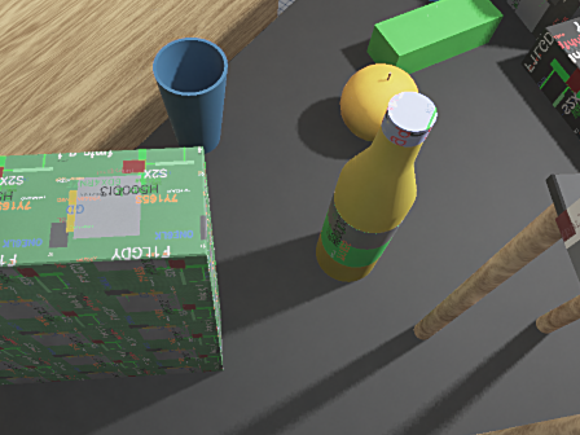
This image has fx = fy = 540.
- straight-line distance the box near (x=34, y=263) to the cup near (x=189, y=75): 35.5 centimeters
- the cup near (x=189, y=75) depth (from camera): 54.3 centimeters
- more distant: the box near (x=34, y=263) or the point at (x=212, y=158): The point at (x=212, y=158)
